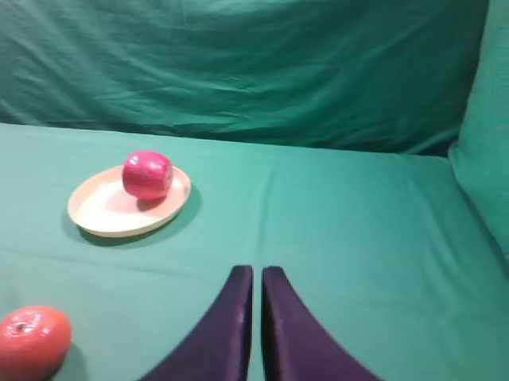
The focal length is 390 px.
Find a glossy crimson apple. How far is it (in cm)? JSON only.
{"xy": [147, 175], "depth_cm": 57.5}
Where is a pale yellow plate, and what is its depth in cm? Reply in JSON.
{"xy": [100, 211], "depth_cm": 61.3}
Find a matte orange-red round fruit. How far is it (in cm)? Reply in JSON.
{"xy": [32, 337], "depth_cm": 37.8}
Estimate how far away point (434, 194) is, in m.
0.617
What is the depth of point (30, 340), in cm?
37.7
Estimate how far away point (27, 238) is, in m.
0.576
